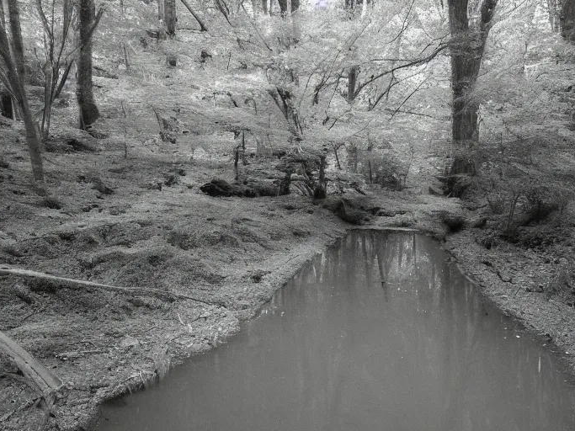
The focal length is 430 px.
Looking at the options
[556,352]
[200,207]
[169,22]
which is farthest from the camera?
[169,22]

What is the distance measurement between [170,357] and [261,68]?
6.08m

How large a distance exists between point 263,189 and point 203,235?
384 centimetres

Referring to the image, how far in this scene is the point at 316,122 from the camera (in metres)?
8.37

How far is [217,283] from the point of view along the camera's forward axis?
5.06m

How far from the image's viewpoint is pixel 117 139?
992cm

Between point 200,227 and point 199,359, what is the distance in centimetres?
294

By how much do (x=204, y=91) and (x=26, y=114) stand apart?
316 cm

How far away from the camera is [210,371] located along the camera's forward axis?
11.2 ft

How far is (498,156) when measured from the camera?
644 cm

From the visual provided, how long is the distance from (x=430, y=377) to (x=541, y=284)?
8.33 feet

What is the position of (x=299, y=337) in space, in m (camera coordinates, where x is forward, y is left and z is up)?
(4.13, -0.11, -1.18)

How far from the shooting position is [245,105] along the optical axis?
9.02 meters

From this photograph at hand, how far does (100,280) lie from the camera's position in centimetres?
435

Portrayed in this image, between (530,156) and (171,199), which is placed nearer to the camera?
(530,156)

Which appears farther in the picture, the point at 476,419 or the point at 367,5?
the point at 367,5

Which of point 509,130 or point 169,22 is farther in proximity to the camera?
point 169,22

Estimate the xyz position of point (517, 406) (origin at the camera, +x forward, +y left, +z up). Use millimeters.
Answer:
(3169, -1678, -1394)

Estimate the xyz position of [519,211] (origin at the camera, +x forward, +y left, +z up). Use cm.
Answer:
(723, -387, 6)

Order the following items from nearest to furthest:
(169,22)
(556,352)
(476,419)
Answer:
1. (476,419)
2. (556,352)
3. (169,22)

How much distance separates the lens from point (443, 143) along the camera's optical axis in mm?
8695

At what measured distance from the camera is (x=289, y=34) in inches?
329

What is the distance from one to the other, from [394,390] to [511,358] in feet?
4.28
